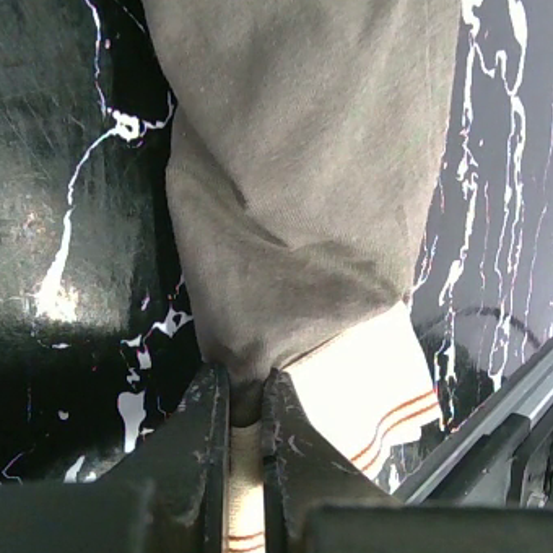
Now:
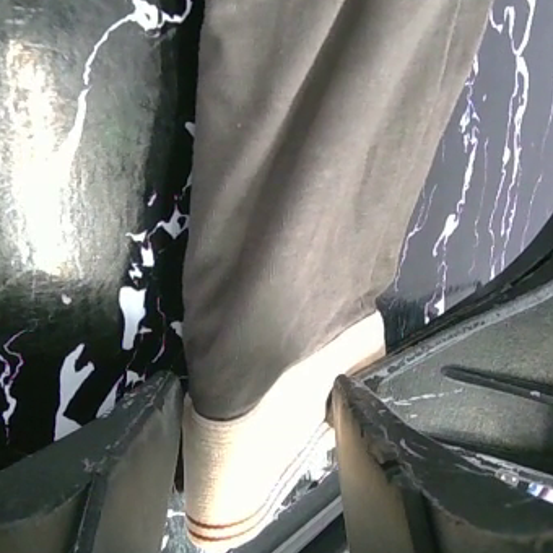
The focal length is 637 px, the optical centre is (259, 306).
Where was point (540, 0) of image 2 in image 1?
[531, 39]
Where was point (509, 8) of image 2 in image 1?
[501, 53]
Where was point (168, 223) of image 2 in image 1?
[163, 323]
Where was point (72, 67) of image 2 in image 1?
[54, 190]
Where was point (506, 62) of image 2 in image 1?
[501, 104]
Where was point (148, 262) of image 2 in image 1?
[146, 365]
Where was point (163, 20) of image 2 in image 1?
[145, 128]
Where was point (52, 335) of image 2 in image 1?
[53, 454]
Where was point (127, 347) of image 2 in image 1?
[129, 450]
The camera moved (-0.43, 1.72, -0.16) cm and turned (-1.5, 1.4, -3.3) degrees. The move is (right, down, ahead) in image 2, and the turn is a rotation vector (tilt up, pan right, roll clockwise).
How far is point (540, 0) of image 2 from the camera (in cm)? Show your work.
In image 1: (531, 39)
Lens distortion: small
Corrected for the turn = (531, 39) rotated by (1.5, -1.4, 3.3) degrees = (531, 38)
Disparity in y = 38 − 0 = 38 px
Pixels from centre = 38 − 306 = -268 px
Depth = (focal length × move down − pixels from centre × move ahead) ÷ disparity = (637 × 1.72 − (-268) × (-0.16)) ÷ 38 = (1095.64 − 42.88) ÷ 38 = 1052.76 ÷ 38 = 27.7 cm
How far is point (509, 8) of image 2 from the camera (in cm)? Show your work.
In image 1: (501, 53)
Lens distortion: small
Corrected for the turn = (501, 53) rotated by (1.5, -1.4, 3.3) degrees = (500, 50)
Disparity in y = 50 − 8 = 42 px
Pixels from centre = 50 − 306 = -256 px
Depth = (focal length × move down − pixels from centre × move ahead) ÷ disparity = (637 × 1.72 − (-256) × (-0.16)) ÷ 42 = (1095.64 − 40.96) ÷ 42 = 1054.68 ÷ 42 = 25.1 cm
